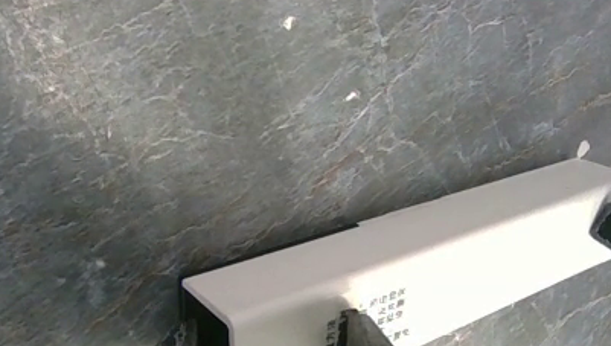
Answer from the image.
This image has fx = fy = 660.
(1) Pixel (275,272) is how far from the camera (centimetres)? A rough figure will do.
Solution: 14 cm
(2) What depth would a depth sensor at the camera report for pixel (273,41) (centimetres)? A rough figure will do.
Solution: 14 cm
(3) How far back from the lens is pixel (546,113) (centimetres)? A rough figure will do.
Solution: 21 cm
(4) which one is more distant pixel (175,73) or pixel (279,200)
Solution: pixel (279,200)
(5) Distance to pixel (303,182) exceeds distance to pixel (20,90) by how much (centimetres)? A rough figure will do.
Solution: 5 cm
